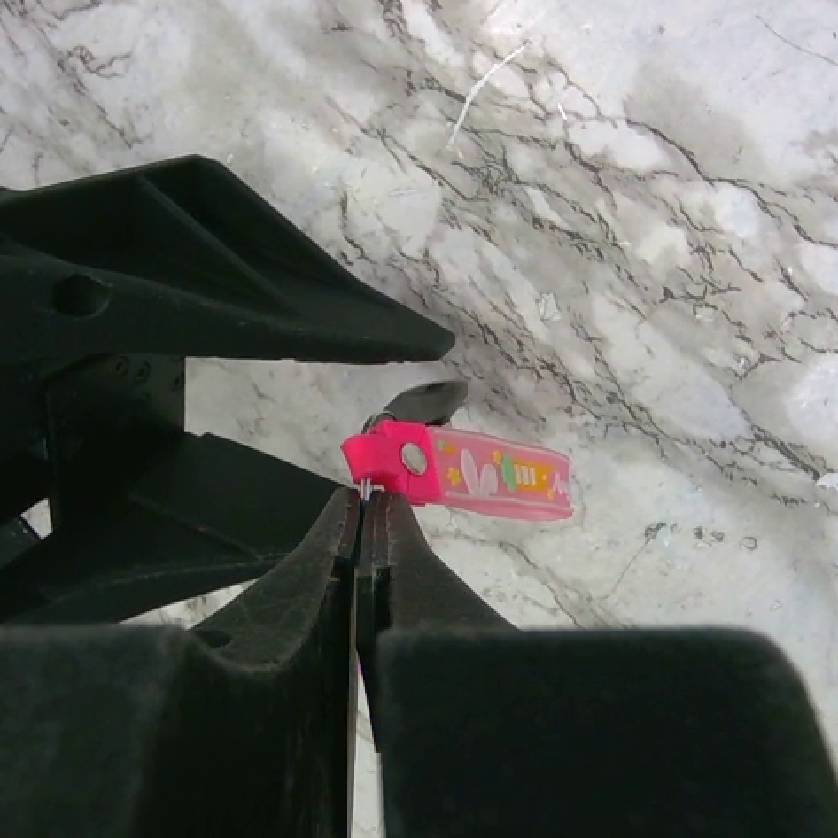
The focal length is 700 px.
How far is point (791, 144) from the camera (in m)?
0.23
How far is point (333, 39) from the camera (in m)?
0.26
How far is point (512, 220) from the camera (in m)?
0.26
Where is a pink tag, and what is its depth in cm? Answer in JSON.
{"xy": [465, 470], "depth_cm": 16.9}
